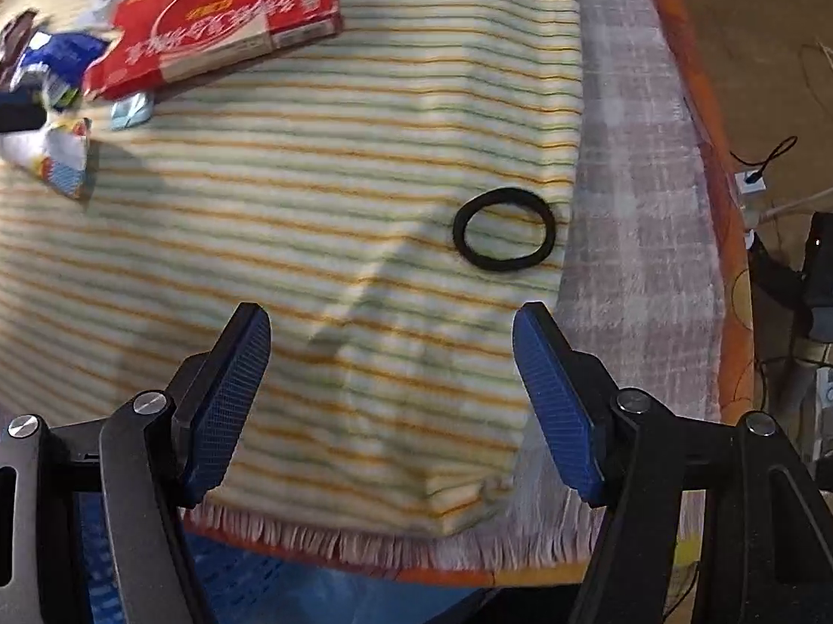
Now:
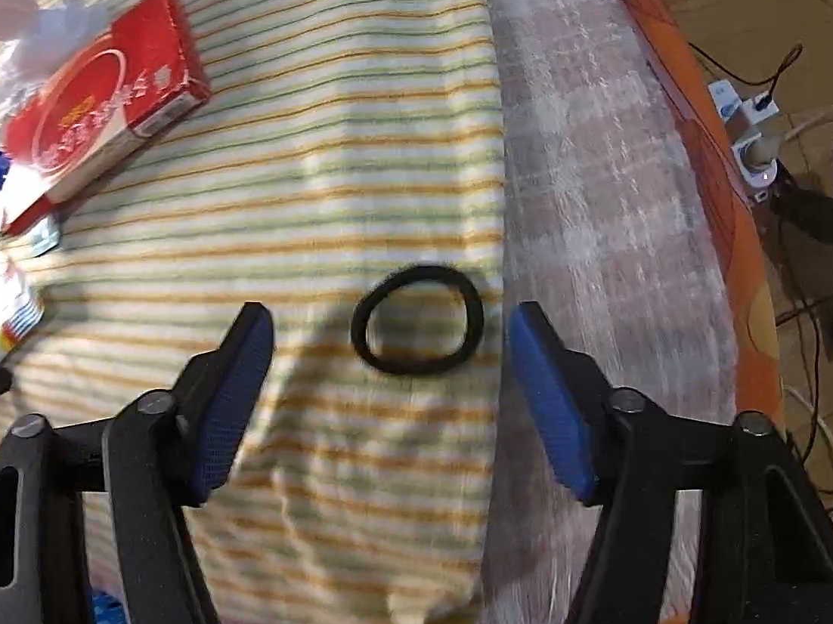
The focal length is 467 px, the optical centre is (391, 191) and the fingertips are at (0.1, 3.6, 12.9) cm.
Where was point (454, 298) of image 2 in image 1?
[530, 220]
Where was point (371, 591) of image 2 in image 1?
[413, 475]
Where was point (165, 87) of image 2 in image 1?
[313, 9]
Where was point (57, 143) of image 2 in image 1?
[183, 29]
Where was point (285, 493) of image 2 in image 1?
[350, 371]
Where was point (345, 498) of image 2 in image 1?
[411, 376]
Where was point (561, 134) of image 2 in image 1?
[619, 127]
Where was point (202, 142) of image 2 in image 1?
[326, 65]
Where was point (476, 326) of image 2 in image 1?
[549, 240]
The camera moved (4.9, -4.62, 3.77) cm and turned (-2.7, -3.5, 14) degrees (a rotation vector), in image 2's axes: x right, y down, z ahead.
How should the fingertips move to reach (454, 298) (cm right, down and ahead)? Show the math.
In image 1: (530, 220)
Lens distortion: small
With the camera's turn undone = (530, 220) rotated by (2.7, 3.5, -14) degrees = (562, 160)
Parallax in y = 160 - 298 = -138 px
Pixels from centre = 160 - 191 = -31 px
Depth = (focal length * move down - pixels from centre * move ahead) / parallax = (467 * (-4.62) - (-31) * 3.77) / (-138) = (-2157.54 - (-116.87)) / (-138) = -2040.67 / (-138) = 14.8 cm
Right of the camera = (x - centre x) * depth / focal length = (454 - 391) * 14.8 / 467 = 2.0 cm
Down from the camera = (y - centre y) * depth / focal length = (298 - 191) * 14.8 / 467 = 3.4 cm
From the fingertips = (right, down, depth) - fingertips = (2.0, 3.4, 14.8) - (0.1, 3.6, 12.9) = (1.9, -0.2, 1.9) cm
Is that point where the fingertips would close? no
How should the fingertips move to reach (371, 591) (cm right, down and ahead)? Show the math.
In image 1: (413, 475)
Lens distortion: too large to triangulate
Depth by eye ≈ 11.3 cm
Right of the camera ≈ -0.7 cm
Down from the camera ≈ 13.4 cm
From the fingertips = (right, down, depth) - fingertips = (-0.7, 13.4, 11.3) - (0.1, 3.6, 12.9) = (-0.8, 9.8, -1.6) cm
Is that point where the fingertips would close? no
